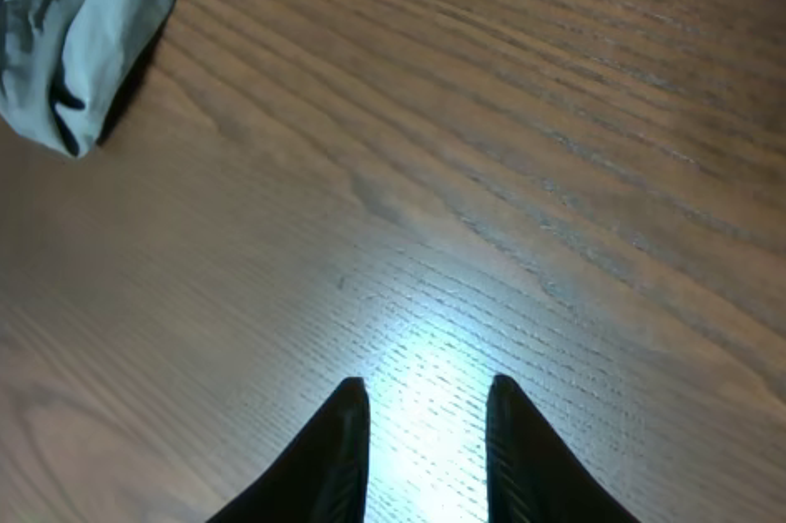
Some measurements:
Input: which way to nudge the arm for the fabric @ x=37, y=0, left or right
Output: left
Input: Quick check: fingertips to the fabric, along the approach axis, how far? Measure in mm.
Output: 244 millimetres
Input: How much higher or lower than the tool line is the fabric, as seen by the wrist camera? Measure in mm.
Output: 60 millimetres up
